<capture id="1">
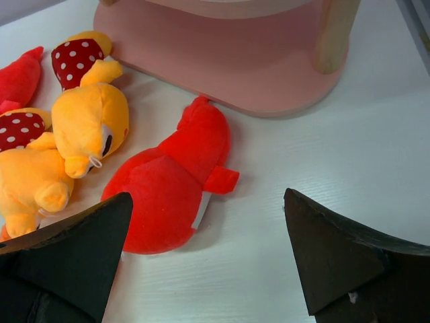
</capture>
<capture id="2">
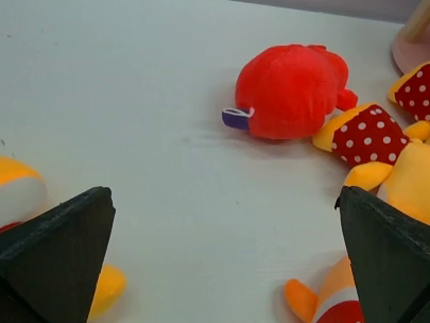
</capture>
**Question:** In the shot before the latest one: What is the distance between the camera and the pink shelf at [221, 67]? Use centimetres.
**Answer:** 34.2 centimeters

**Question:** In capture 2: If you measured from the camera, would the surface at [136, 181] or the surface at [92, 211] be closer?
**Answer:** The surface at [92, 211]

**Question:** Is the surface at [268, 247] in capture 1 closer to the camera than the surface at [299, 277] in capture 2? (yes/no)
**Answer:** Yes

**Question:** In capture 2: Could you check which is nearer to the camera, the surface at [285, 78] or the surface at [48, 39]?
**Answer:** The surface at [285, 78]

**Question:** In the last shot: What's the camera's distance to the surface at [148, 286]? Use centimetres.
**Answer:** 37.4 centimeters

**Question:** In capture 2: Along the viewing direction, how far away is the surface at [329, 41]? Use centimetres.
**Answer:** 63.8 centimeters

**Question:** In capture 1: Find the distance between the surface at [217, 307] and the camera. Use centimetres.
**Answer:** 29.8 centimeters

